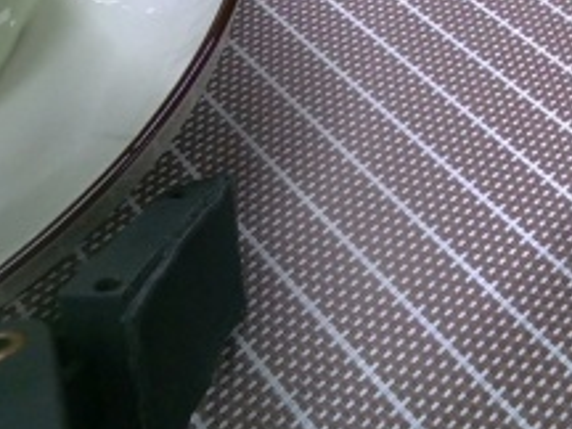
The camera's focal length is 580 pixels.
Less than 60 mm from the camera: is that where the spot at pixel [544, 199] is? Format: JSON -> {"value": false}
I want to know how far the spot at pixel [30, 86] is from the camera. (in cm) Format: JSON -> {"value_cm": 12.7}
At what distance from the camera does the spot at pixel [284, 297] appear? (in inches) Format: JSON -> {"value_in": 4.2}
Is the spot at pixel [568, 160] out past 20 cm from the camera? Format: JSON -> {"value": false}
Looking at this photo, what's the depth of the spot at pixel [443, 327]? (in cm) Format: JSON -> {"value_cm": 10.0}
